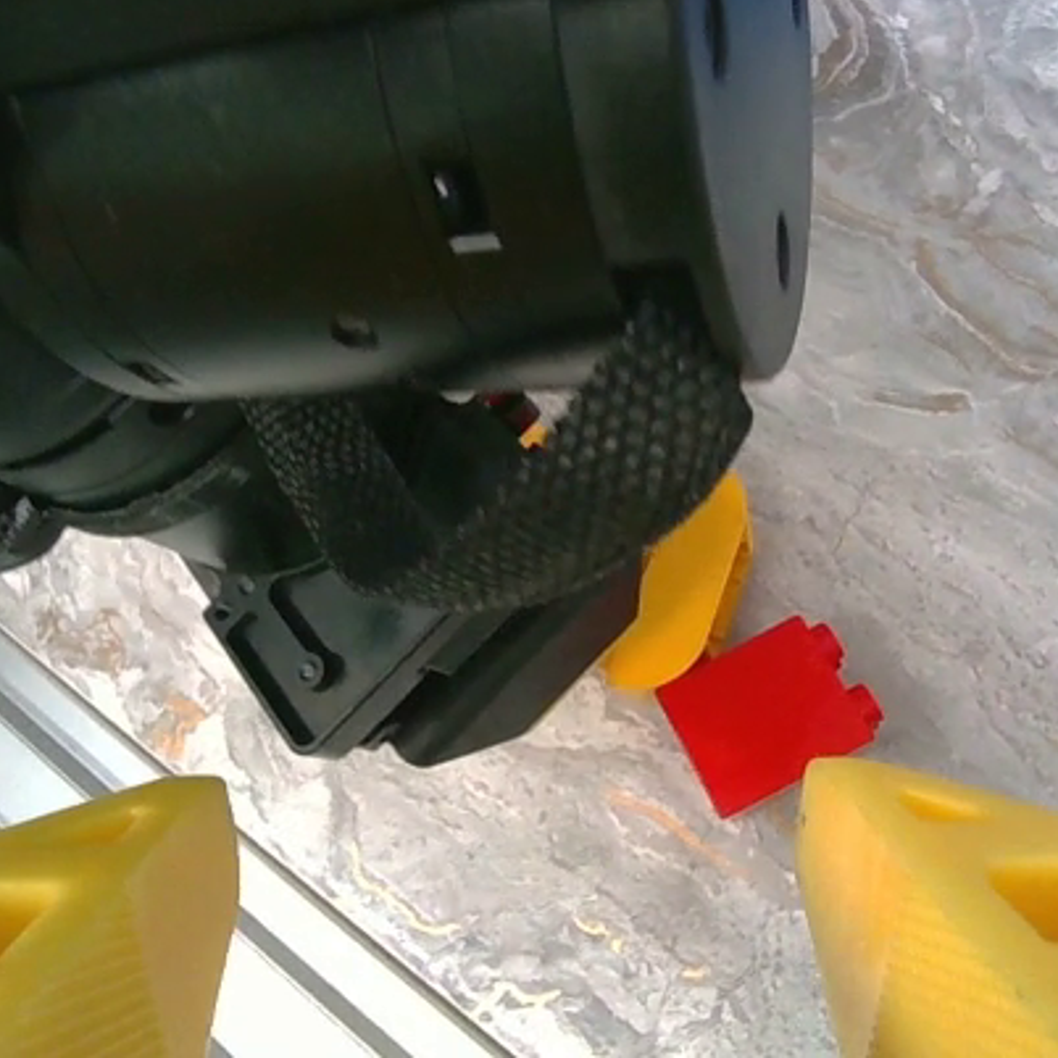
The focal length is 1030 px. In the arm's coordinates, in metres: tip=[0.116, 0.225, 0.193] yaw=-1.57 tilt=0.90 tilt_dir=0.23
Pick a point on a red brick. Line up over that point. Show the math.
Red brick: at (769, 711)
Where the gripper would land: (723, 861)
Gap right in the image ≈ 0.016 m
Gap up in the image ≈ 0.029 m
Image right, in the arm's axes = (cos(yaw), sin(yaw)) = (cos(-1.57), sin(-1.57)) = (0.001, -1.000)
Image up, in the arm's axes = (-sin(yaw), cos(yaw)) = (1.000, 0.001)
Move = gap right × image right + gap up × image up = 0.016 × (0.001, -1.000) + 0.029 × (1.000, 0.001) = (0.029, -0.016) m
Goal = tip + move = (0.116, 0.225) + (0.029, -0.016) = (0.145, 0.209) m
Distance to move = √(0.029² + (-0.016)²) = 0.033 m
Already lined up (within 0.02 m)? 0.033 ≥ 0.02, so no
